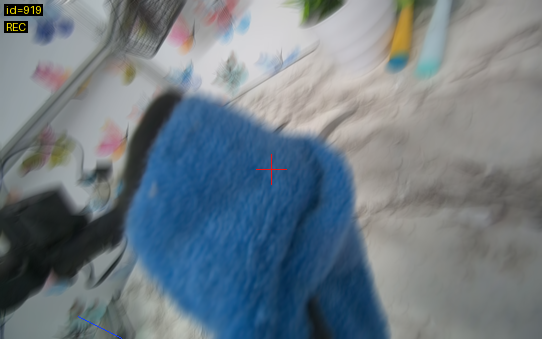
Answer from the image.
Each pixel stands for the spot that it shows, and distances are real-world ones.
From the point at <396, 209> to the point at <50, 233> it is 437 mm.
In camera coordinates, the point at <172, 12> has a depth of 446 mm.
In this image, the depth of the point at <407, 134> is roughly 233 mm.
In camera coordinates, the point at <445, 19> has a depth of 244 mm.
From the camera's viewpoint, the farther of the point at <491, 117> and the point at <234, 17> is the point at <234, 17>.
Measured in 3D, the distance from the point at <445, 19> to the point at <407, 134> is 151 mm.
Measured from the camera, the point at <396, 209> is 205 mm away.
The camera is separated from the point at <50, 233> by 253 mm.
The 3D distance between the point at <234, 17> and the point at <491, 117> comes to 576 mm.
